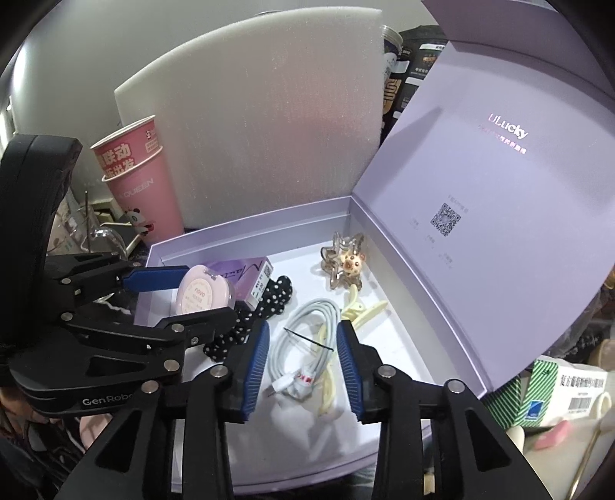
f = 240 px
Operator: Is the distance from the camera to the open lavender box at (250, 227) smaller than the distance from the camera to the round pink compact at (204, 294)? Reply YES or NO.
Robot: NO
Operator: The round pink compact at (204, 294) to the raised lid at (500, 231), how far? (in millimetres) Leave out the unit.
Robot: 202
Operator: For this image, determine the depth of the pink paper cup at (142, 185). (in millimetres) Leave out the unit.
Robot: 210
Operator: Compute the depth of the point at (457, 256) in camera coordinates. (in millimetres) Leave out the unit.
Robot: 133
